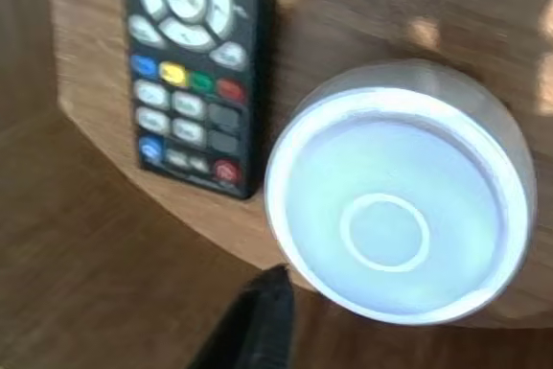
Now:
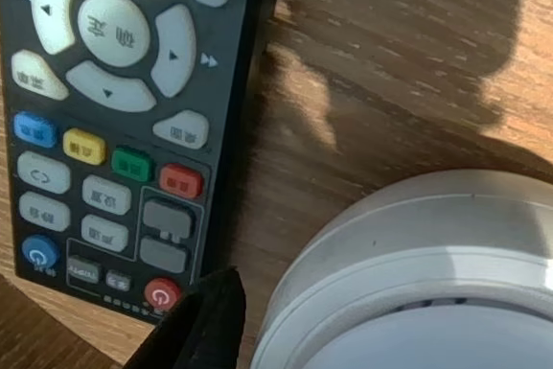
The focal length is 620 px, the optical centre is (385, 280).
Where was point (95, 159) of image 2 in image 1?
[178, 79]
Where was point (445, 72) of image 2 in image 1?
[387, 6]
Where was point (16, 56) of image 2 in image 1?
[131, 17]
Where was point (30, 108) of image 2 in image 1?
[140, 50]
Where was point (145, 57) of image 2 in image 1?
[202, 10]
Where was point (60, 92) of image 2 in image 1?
[156, 37]
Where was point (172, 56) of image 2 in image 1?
[217, 8]
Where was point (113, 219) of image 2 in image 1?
[192, 119]
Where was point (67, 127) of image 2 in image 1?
[162, 60]
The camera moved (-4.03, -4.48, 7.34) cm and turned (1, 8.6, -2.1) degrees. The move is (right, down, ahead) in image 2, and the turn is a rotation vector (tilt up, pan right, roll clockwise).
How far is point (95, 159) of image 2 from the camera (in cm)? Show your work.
Match in image 1: (178, 79)
Lens distortion: small
With the camera's turn undone = (178, 79) rotated by (-1, -8.6, 2.1) degrees = (78, 69)
Disparity in y = 69 - 159 = -90 px
Pixels from centre = 69 - 280 = -211 px
Depth = (focal length × move down - pixels from centre × move ahead) / disparity = (620 × (-4.48) - (-211) × 7.34) / (-90) = (-2777.6 - (-1548.74)) / (-90) = -1228.86 / (-90) = 13.7 cm
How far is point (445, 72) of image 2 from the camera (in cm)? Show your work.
Match in image 1: (387, 6)
Lens distortion: small
With the camera's turn undone = (387, 6) rotated by (-1, -8.6, 2.1) degrees = (304, 15)
Disparity in x = 304 - 445 = -141 px
Pixels from centre = 304 - 385 = -81 px
Depth = (focal length × move right - pixels from centre × move ahead) / disparity = (620 × (-4.03) - (-81) × 7.34) / (-141) = (-2498.6 - (-594.54)) / (-141) = -1904.06 / (-141) = 13.5 cm
